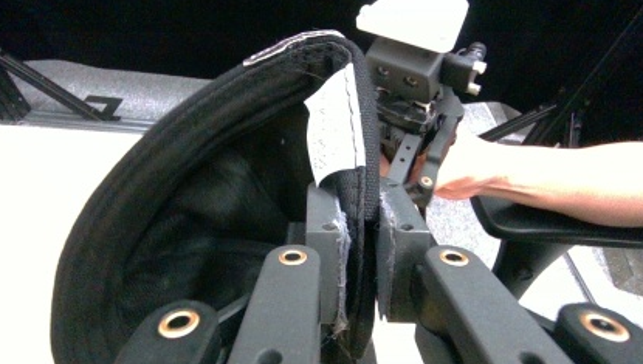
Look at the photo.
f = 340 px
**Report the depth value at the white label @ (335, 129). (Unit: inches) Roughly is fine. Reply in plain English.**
The distance between the lens and the white label @ (335, 129) is 4 inches.

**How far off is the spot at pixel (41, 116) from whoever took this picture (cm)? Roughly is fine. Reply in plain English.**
The distance from the camera to the spot at pixel (41, 116) is 123 centimeters.

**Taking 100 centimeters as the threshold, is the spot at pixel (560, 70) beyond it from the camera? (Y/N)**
Y

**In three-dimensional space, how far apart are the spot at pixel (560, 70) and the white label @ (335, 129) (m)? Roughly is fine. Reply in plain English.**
The 3D distance between the spot at pixel (560, 70) and the white label @ (335, 129) comes to 1.63 meters.

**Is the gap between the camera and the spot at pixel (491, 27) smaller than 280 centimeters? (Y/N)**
Y

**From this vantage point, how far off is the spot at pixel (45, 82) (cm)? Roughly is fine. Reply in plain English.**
The camera sees the spot at pixel (45, 82) at a depth of 115 centimeters.

